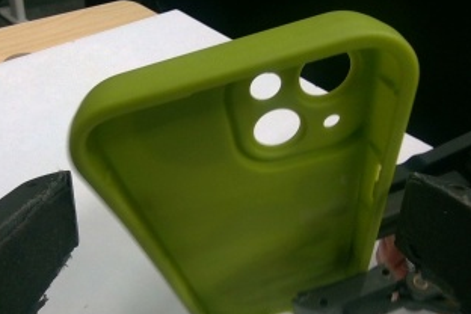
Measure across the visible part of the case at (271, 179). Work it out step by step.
Physical size ≈ 8.3 cm
Opposite edges: (124, 224), (402, 141)
Size in the image = √((402 − 124)² + (224 − 141)²) = 290 px
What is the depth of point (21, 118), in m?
0.283
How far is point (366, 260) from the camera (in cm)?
12.7
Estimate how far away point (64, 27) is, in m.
0.440
